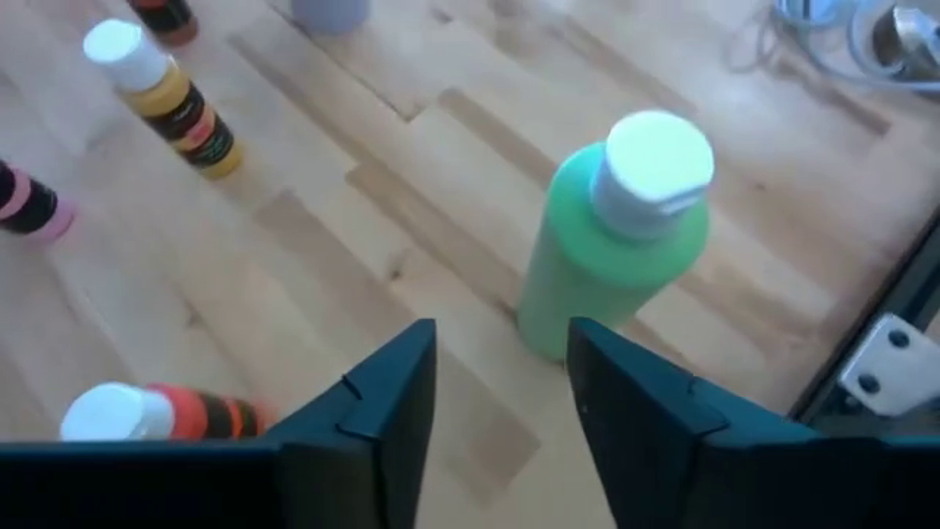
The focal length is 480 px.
Q1. If the arm slides the purple paint bottle @ (37, 215) to the right in the image, does that move it toward or away from the white cap @ (651, 182)?
A. away from B. toward
A1. B. toward

Q2. Does moving the purple paint bottle @ (37, 215) a short way to the right in the image take it farther from the white cap @ (651, 182)?
A. no B. yes
A2. A. no

